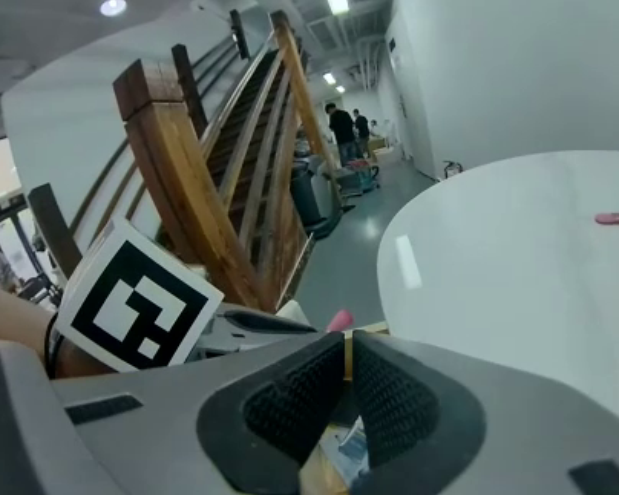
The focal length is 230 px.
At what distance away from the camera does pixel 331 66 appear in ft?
12.48

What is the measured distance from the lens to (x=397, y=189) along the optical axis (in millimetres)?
2865

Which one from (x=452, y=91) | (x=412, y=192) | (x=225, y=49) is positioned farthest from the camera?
(x=225, y=49)

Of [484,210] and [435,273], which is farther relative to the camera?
[484,210]

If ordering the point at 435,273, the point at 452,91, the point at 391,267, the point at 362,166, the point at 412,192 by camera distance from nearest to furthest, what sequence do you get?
the point at 435,273 < the point at 391,267 < the point at 452,91 < the point at 412,192 < the point at 362,166

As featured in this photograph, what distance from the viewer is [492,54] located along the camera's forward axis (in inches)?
24.58

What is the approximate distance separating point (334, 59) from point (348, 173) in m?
2.78

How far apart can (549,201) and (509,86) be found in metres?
0.94

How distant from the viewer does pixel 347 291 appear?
145.8 cm

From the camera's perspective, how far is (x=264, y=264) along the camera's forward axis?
1366 millimetres

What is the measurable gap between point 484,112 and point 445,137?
0.84m

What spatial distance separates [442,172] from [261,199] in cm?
185.1

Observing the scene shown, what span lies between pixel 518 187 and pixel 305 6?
144.53 inches

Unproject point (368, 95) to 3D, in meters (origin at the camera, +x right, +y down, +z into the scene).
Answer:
(1.118, -3.062, 3.973)

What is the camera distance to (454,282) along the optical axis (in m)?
0.16

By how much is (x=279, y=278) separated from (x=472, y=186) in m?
1.33

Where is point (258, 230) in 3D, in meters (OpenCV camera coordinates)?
(-0.336, -0.106, 1.517)

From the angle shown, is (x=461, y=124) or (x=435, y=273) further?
(x=461, y=124)

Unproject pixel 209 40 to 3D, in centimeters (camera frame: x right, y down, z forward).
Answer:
(-189.4, -345.8, 302.2)

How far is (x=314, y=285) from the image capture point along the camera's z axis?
1.64 m

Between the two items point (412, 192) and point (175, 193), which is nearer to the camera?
point (175, 193)

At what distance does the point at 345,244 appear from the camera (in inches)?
79.68

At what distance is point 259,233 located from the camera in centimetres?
151.2
